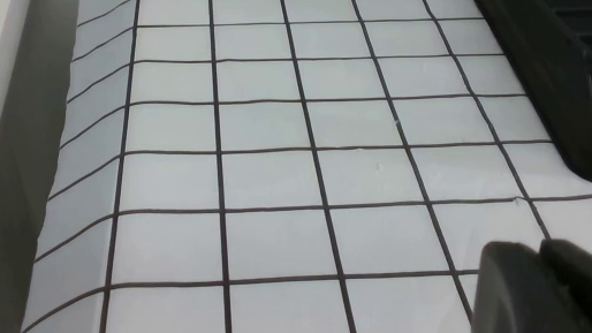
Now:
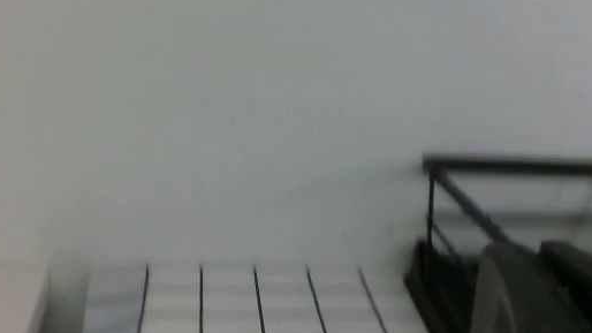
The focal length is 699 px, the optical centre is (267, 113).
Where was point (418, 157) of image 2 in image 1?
out of view
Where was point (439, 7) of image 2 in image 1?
out of view
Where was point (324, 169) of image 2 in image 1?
out of view
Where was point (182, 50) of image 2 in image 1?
out of view
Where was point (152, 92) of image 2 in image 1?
out of view
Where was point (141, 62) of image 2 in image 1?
out of view
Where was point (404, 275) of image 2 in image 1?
out of view
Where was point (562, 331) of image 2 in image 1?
on the gripper
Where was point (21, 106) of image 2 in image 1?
out of view
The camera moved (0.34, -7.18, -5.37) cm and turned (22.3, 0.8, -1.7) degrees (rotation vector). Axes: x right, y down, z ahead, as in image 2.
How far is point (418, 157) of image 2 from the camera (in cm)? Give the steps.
Same point in image 1: out of view, so can't triangulate
Depth by eye ≈ 60.8 cm
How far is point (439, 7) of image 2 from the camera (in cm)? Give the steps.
Same point in image 1: out of view, so can't triangulate
Depth by eye ≈ 57.2 cm
